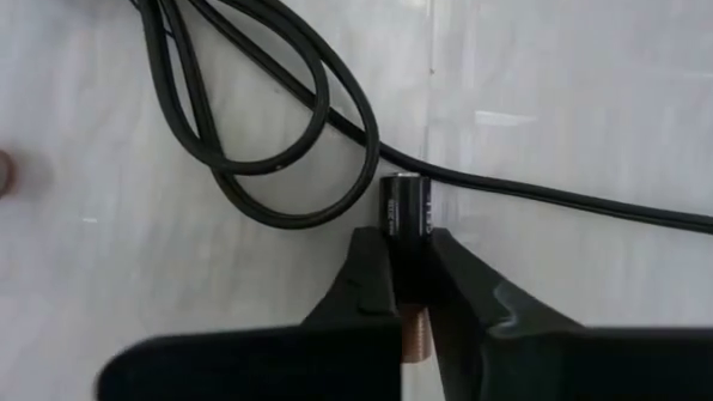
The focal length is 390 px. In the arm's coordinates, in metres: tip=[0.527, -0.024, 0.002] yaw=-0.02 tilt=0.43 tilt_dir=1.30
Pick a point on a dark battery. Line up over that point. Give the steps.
Dark battery: pixel (404, 207)
Going straight down, the gripper lands at: (419, 254)
Error right in the image ~ -0.007 m
Error up in the image ~ 0.013 m
Image right, in the arm's axes = (cos(yaw), sin(yaw)) = (cos(-0.02), sin(-0.02)) = (1.000, -0.020)
Image up, in the arm's axes = (-sin(yaw), cos(yaw)) = (0.020, 1.000)
Move = error right * image right + error up * image up = -0.007 * (1.000, -0.020) + 0.013 * (0.020, 1.000) = (-0.007, 0.013) m
Goal = tip + move = (0.527, -0.024) + (-0.007, 0.013) = (0.520, -0.011) m
Length of the move = sqrt((-0.007)**2 + 0.013**2) = 0.015 m
Already lined up (within 0.02 m)? 0.015 < 0.02, so yes
